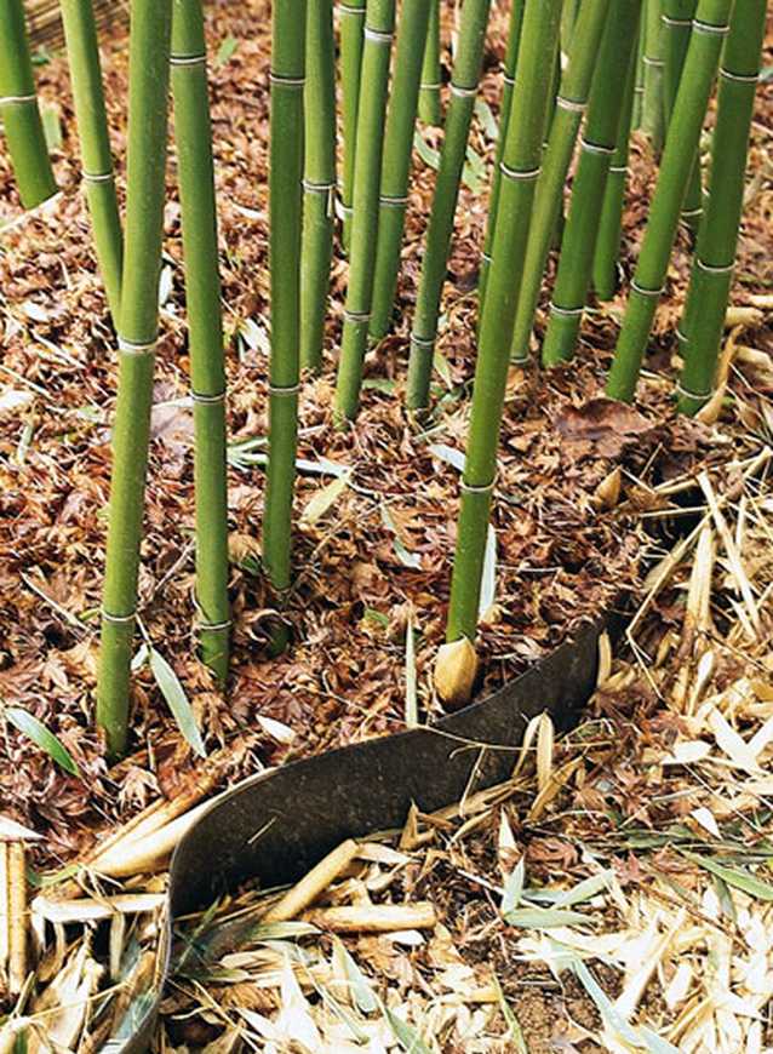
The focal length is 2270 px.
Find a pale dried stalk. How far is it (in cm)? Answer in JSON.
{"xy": [373, 917], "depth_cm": 194.1}
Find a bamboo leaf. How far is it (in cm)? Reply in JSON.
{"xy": [177, 702], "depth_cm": 194.2}
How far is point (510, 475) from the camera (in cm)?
216.6
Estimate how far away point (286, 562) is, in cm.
200.7
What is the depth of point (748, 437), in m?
2.289
